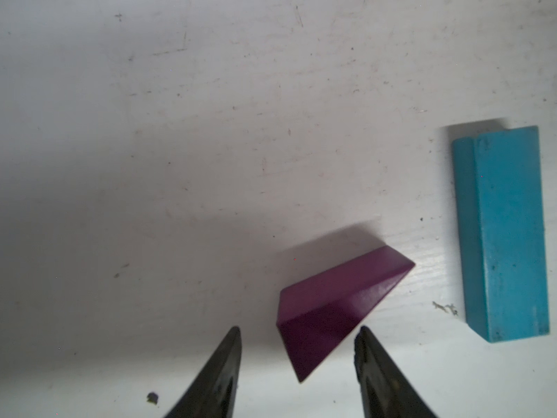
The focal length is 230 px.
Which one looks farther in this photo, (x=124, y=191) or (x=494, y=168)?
(x=124, y=191)

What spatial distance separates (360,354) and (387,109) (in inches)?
3.95

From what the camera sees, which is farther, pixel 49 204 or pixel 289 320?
pixel 49 204

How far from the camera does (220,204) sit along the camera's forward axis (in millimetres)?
119

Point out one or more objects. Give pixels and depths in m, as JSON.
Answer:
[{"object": "worktop", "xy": [146, 145], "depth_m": 0.119}, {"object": "blue bar", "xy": [503, 235], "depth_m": 0.096}, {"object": "loose purple wedge", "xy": [334, 307], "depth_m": 0.090}]

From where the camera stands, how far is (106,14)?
115 mm

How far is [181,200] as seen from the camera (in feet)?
0.396

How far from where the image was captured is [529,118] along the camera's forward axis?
103 mm

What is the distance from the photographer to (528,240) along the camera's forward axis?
95mm

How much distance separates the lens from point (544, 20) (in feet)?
0.325

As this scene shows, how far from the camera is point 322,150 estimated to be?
0.113 metres

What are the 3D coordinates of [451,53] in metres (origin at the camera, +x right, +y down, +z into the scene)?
(0.082, -0.069, 0.104)

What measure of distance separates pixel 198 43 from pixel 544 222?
0.189 meters

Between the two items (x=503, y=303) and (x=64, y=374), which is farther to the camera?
(x=64, y=374)

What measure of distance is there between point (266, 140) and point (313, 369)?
9.5cm

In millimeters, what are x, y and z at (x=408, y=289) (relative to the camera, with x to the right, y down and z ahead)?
(66, 38, 116)

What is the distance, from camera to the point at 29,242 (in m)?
0.128

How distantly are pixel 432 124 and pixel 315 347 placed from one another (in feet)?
0.354
